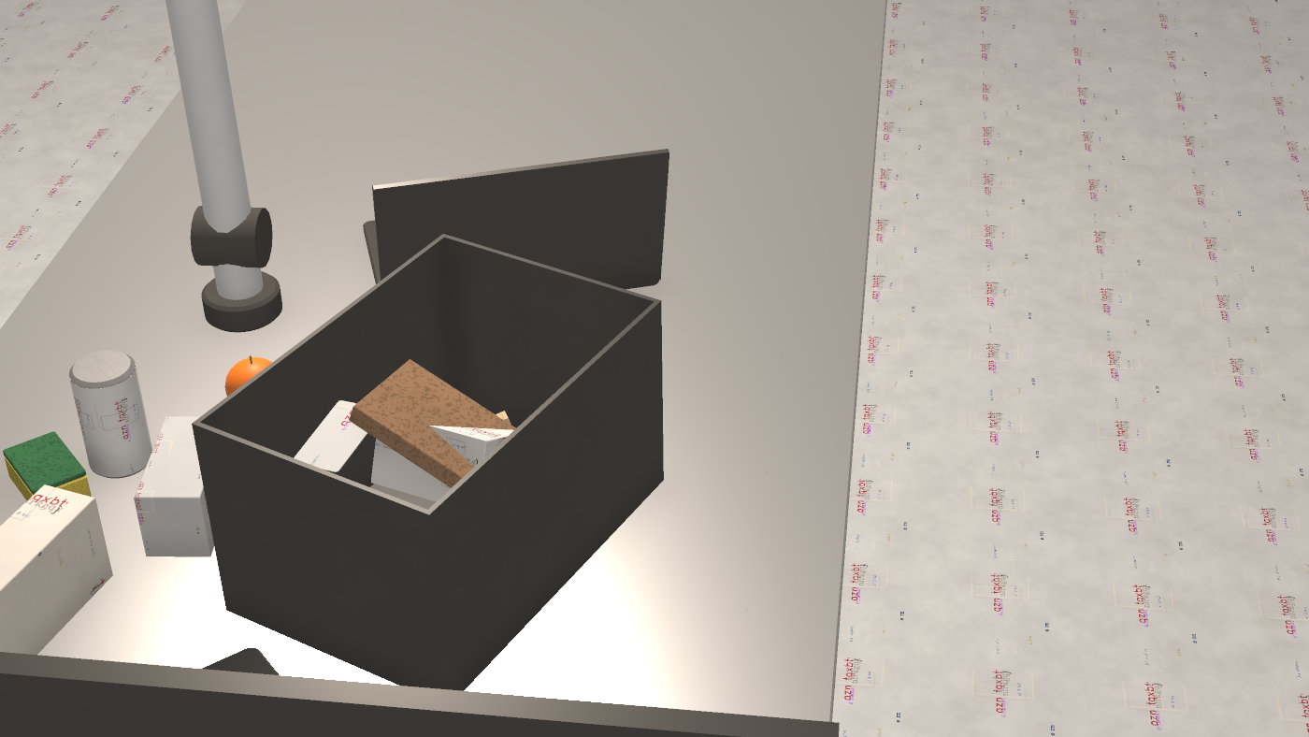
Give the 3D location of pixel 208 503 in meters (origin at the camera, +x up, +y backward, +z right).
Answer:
(-0.123, -1.742, -0.407)

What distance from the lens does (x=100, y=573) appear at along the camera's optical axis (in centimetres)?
184.0

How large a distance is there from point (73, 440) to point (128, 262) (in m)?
0.37

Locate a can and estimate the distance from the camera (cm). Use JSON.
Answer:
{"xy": [111, 413], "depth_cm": 194.0}

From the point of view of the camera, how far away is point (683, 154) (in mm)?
2560

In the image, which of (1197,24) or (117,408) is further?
(1197,24)

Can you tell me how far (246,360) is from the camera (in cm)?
206.4

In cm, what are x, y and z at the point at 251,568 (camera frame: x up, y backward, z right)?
(-18.4, -175.9, -37.1)

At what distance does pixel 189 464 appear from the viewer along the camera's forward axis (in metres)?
1.88

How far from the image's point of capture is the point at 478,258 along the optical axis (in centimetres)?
194.6

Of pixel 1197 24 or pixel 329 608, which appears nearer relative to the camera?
pixel 329 608

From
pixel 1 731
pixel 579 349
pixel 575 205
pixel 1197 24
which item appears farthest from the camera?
pixel 1197 24

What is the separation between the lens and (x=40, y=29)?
461.6cm

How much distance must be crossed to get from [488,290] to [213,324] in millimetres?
427

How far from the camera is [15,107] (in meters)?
4.27

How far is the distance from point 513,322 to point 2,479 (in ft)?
1.84

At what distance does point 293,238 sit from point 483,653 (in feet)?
2.73

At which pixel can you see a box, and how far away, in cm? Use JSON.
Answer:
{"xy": [412, 416], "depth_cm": 177.3}

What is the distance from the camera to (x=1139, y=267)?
364.7cm
